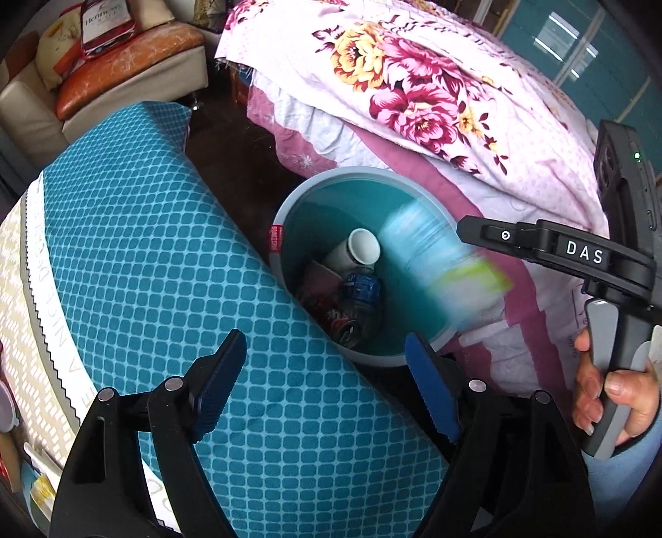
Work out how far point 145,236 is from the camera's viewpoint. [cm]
17.3 cm
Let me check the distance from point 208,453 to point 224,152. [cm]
101.4 cm
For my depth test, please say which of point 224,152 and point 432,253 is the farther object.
point 224,152
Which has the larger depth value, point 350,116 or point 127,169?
point 350,116
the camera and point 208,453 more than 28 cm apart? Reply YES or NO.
NO
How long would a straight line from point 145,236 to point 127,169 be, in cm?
9.7 cm
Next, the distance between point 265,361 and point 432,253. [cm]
26.8 cm
